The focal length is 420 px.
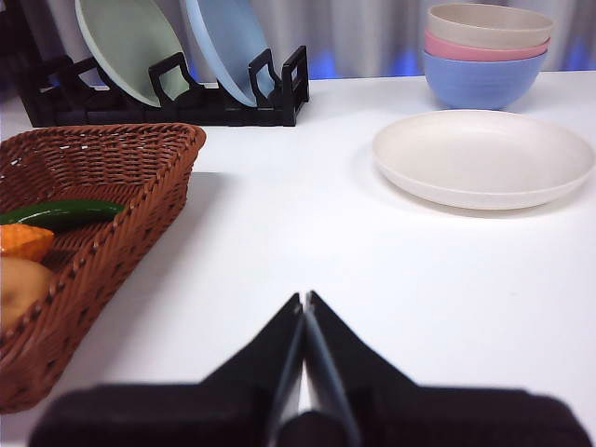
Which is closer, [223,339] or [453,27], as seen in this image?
[223,339]

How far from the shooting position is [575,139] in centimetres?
39.8

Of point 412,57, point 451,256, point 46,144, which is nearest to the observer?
point 451,256

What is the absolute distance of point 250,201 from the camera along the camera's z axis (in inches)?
16.07

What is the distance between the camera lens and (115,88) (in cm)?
66.2

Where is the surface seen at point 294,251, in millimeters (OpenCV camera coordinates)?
(-9, 24, 335)

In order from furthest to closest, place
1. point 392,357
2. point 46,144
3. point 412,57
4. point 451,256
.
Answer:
point 412,57, point 46,144, point 451,256, point 392,357

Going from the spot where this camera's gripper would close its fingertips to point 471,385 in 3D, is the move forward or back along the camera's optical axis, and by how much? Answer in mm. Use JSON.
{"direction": "forward", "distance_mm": 93}

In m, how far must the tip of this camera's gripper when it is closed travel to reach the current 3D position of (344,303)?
0.155

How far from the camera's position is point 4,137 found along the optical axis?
605mm

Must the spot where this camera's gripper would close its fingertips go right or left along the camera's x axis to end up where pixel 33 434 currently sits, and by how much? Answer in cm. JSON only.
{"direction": "left", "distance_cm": 3.5}

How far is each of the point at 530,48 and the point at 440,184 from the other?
0.217 metres

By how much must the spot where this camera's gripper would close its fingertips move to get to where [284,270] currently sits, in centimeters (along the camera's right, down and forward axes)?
(-1.6, 1.1, 18.3)

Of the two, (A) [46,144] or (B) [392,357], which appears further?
(A) [46,144]

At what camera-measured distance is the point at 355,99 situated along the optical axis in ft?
2.143

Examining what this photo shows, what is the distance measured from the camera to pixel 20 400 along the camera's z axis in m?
0.223

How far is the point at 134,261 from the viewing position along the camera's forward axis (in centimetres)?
31.9

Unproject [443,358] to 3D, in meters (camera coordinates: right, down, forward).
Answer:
(0.079, 0.078, 0.242)

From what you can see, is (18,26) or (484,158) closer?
(484,158)

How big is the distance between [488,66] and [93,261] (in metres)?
0.455

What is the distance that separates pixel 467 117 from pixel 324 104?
0.754 feet

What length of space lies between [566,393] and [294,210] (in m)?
0.244

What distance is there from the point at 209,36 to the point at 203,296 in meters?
0.335

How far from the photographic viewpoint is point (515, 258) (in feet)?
1.011

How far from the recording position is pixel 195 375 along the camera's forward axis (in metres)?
0.244

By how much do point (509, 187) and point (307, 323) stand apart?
1.104ft

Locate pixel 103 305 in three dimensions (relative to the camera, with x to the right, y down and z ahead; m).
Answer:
(-0.138, 0.057, 0.289)
